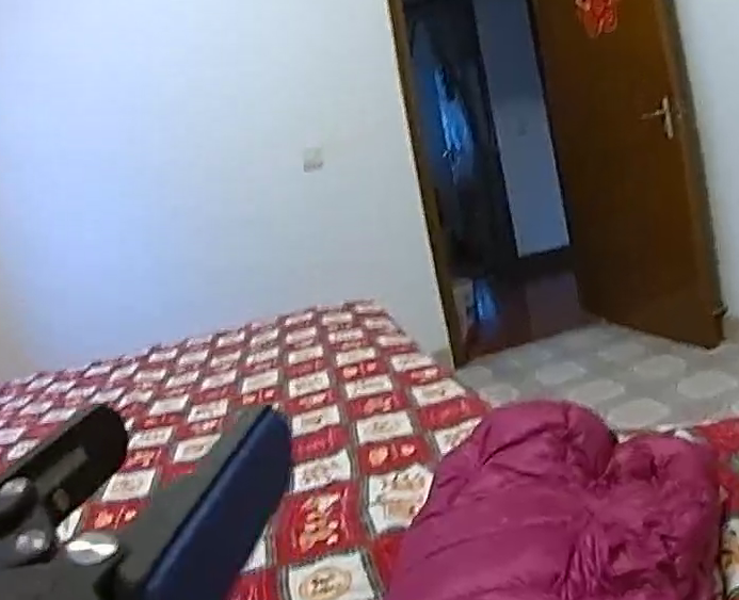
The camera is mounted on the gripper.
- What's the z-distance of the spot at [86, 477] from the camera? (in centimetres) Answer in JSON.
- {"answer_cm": 13.1}
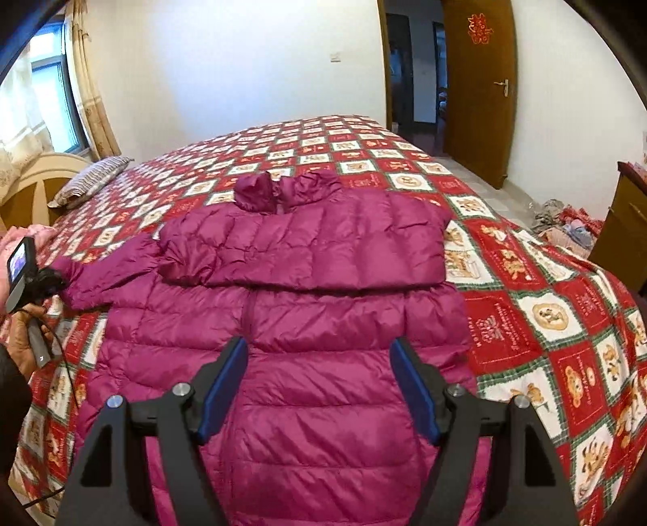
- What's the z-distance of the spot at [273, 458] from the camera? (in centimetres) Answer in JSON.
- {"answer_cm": 14.2}
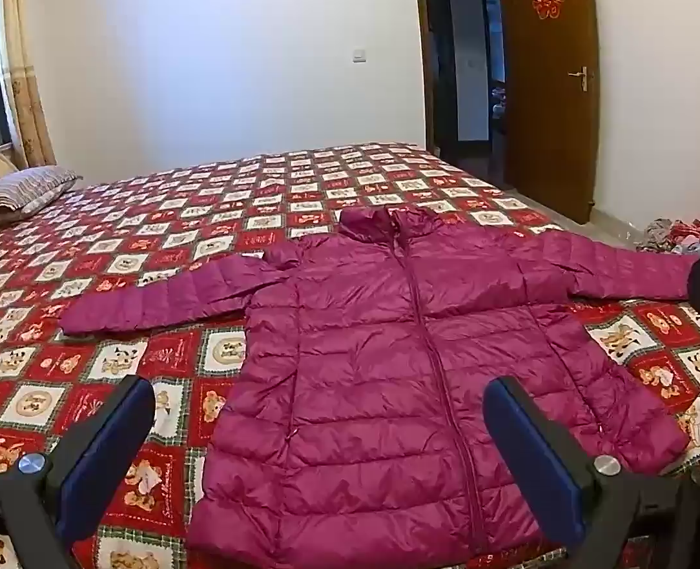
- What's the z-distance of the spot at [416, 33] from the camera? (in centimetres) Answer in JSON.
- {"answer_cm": 202.1}
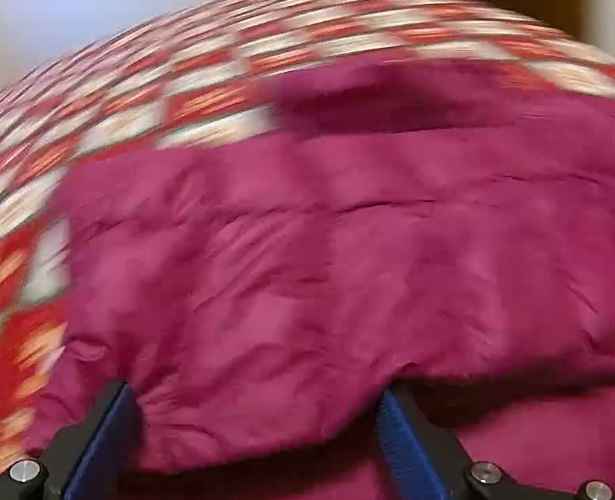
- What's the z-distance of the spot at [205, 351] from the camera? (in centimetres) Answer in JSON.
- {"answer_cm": 12.1}
